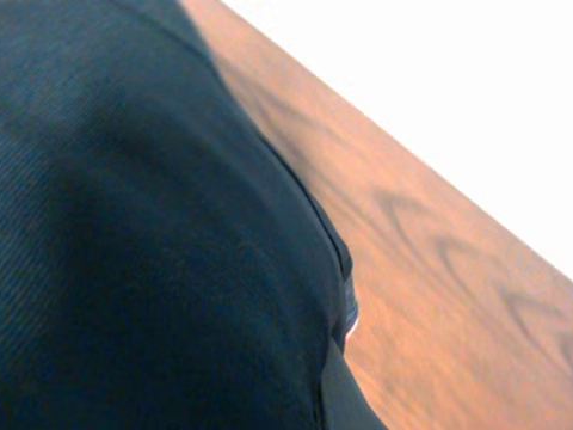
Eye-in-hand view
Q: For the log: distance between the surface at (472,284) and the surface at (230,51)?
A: roughly 0.398 m
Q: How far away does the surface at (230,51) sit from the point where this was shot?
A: roughly 0.459 m
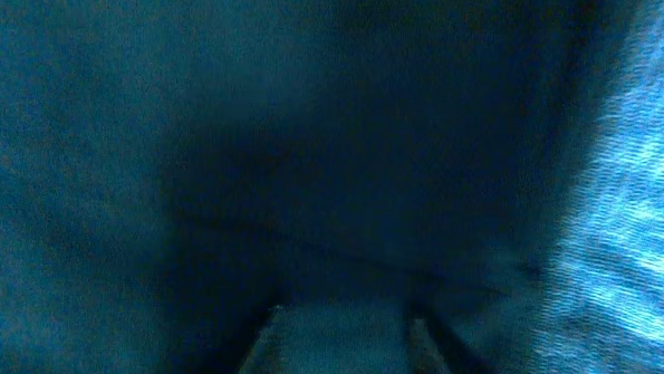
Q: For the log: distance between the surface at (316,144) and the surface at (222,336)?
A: roughly 0.059 m
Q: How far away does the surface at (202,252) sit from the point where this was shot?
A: roughly 0.096 m
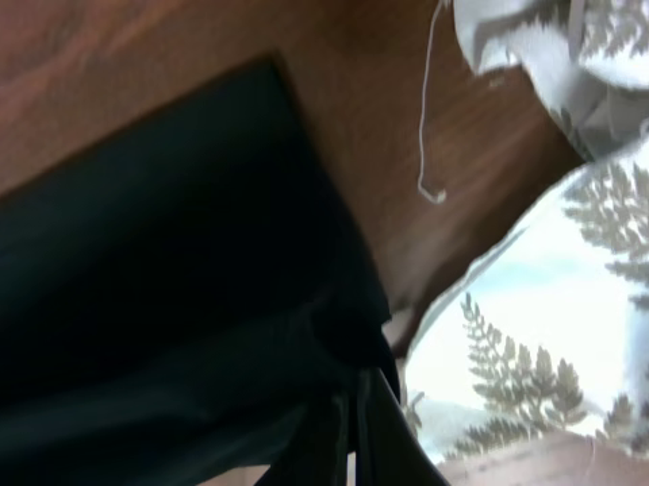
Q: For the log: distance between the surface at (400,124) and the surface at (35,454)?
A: roughly 0.259 m
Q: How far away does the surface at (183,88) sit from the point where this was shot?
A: roughly 0.196 m
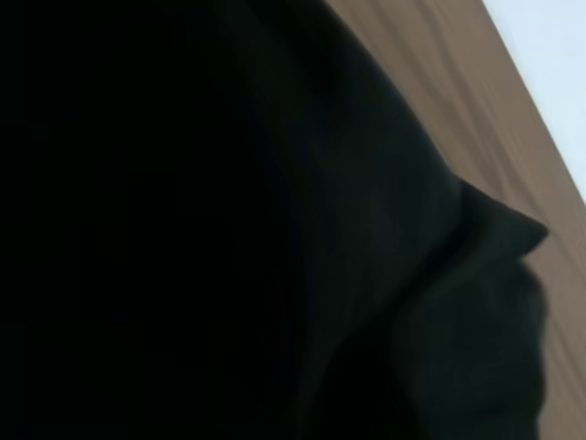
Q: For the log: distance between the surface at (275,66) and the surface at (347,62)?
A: roughly 0.042 m
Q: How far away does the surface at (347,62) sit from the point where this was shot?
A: roughly 0.239 m
